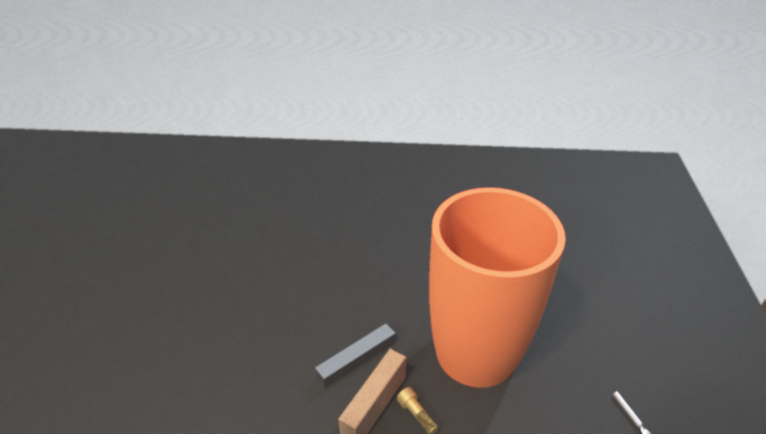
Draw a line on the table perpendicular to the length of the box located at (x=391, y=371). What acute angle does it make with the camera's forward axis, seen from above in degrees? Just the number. 58
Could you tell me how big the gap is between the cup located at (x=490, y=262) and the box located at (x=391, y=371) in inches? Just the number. 0.9
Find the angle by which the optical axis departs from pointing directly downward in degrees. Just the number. 49
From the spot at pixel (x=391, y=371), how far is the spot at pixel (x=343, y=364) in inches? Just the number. 1.5
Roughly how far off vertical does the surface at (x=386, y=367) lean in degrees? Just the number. 90
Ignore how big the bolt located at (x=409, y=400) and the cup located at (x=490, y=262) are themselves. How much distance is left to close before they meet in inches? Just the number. 1.1
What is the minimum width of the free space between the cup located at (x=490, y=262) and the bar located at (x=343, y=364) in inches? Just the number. 1.1
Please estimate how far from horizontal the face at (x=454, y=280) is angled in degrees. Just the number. 90
